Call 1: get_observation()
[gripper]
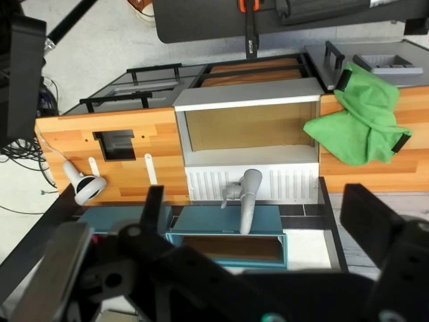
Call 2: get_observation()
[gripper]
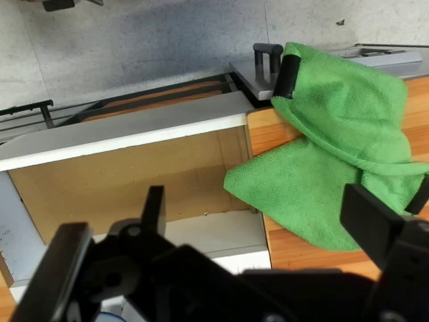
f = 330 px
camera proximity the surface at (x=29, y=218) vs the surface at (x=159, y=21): the surface at (x=29, y=218)
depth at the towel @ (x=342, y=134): 32 centimeters
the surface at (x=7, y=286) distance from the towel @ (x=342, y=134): 47 centimeters
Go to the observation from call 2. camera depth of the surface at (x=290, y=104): 33 centimeters
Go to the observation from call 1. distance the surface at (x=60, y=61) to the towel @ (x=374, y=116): 131 centimeters
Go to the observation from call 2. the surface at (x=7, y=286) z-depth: 44 centimeters
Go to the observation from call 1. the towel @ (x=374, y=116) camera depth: 69 centimeters
